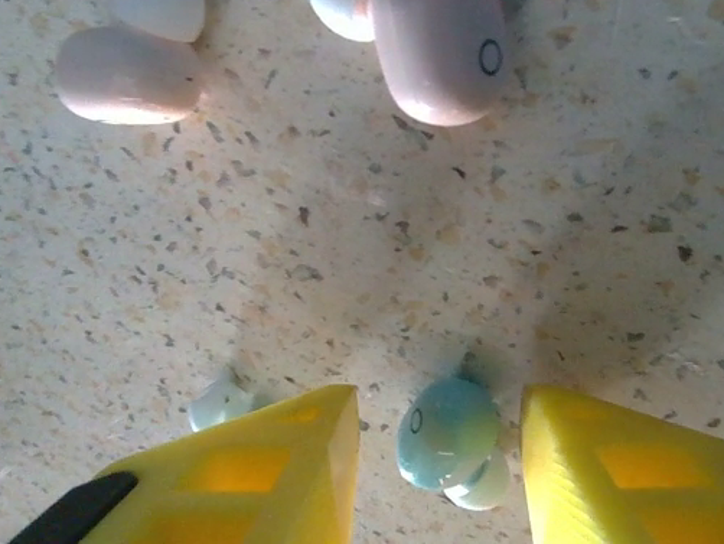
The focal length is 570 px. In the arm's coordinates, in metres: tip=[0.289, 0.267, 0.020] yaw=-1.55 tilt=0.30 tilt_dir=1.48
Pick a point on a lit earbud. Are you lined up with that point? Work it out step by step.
Lit earbud: pixel (436, 32)
Going straight down, the gripper lands at: (438, 413)
Gap right in the image ~ 0.001 m
Gap up in the image ~ 0.061 m
Image right, in the arm's axes = (cos(yaw), sin(yaw)) = (cos(-1.55), sin(-1.55)) = (0.021, -1.000)
Image up, in the arm's axes = (-sin(yaw), cos(yaw)) = (1.000, 0.021)
Move = gap right * image right + gap up * image up = 0.001 * (0.021, -1.000) + 0.061 * (1.000, 0.021) = (0.061, 0.000) m
Target = tip + move = (0.289, 0.267) + (0.061, 0.000) = (0.350, 0.267) m
Distance to move = sqrt(0.061**2 + 0.000**2) = 0.061 m
Lined up (within 0.02 m)? 0.061 >= 0.02, so no
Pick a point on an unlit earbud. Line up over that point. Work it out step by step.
Unlit earbud: pixel (126, 71)
Going straight down, the gripper lands at: (438, 413)
Gap right in the image ~ -0.044 m
Gap up in the image ~ 0.055 m
Image right, in the arm's axes = (cos(yaw), sin(yaw)) = (cos(-1.55), sin(-1.55)) = (0.021, -1.000)
Image up, in the arm's axes = (-sin(yaw), cos(yaw)) = (1.000, 0.021)
Move = gap right * image right + gap up * image up = -0.044 * (0.021, -1.000) + 0.055 * (1.000, 0.021) = (0.054, 0.045) m
Target = tip + move = (0.289, 0.267) + (0.054, 0.045) = (0.343, 0.312) m
Distance to move = sqrt(0.054**2 + 0.045**2) = 0.070 m
Lined up before moving (within 0.02 m)? 0.070 >= 0.02, so no
